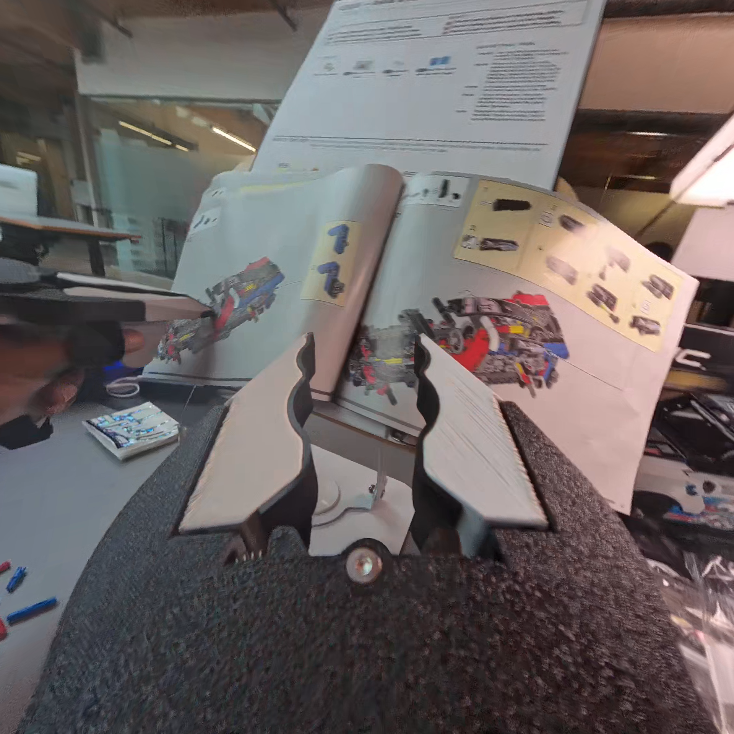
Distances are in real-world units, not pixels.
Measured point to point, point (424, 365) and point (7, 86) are 754.4 cm apart.
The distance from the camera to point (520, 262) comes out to 21.0 cm.
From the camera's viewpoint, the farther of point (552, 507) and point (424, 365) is point (424, 365).
